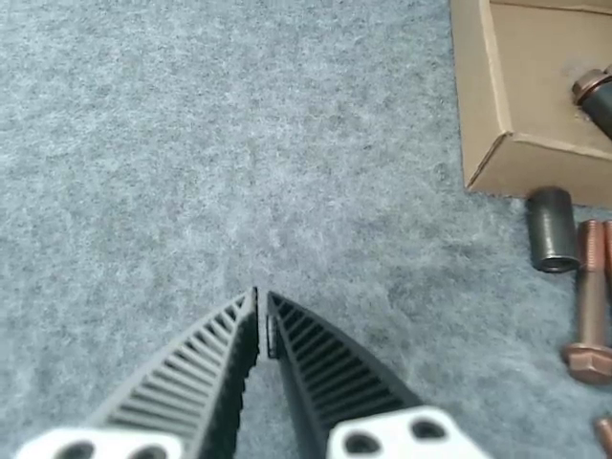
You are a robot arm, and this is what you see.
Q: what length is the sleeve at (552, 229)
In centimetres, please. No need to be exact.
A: Approximately 4 centimetres.
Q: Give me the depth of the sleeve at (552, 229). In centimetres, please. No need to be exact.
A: Approximately 18 centimetres.
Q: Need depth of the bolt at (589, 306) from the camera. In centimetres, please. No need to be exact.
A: Approximately 16 centimetres.
